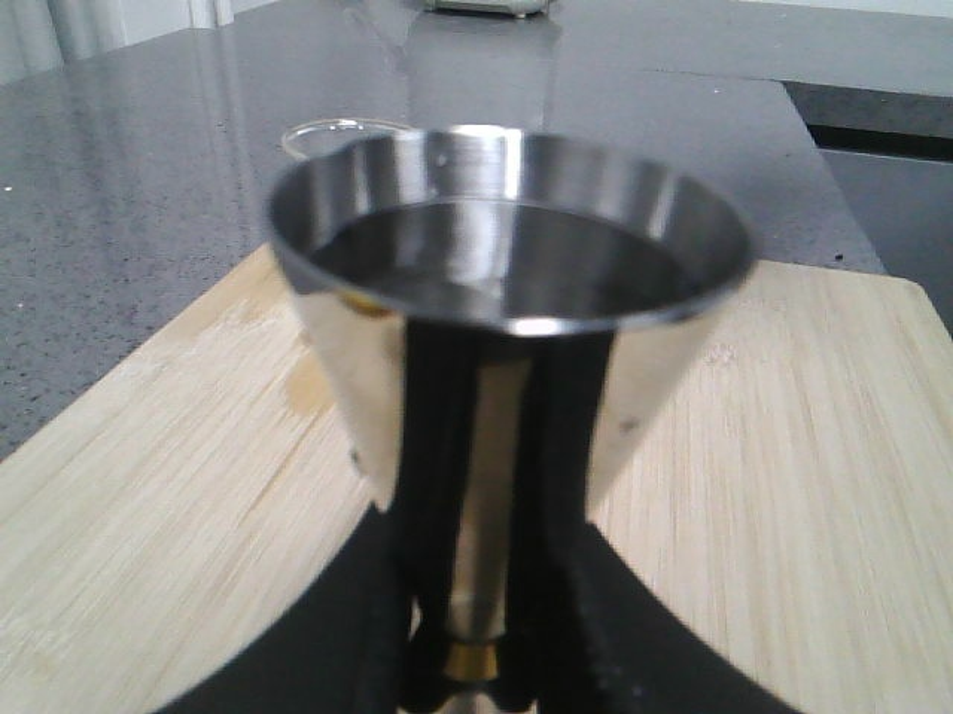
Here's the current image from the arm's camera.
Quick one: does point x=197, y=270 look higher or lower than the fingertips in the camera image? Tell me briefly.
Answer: Point x=197, y=270 is higher in the camera image.
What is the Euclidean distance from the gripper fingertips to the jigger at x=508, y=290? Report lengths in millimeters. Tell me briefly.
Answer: From the fingertips, the distance to the jigger at x=508, y=290 comes to 43 mm.
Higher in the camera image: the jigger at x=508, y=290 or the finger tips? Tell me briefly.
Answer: In the camera image, the jigger at x=508, y=290 appears higher than the finger tips.
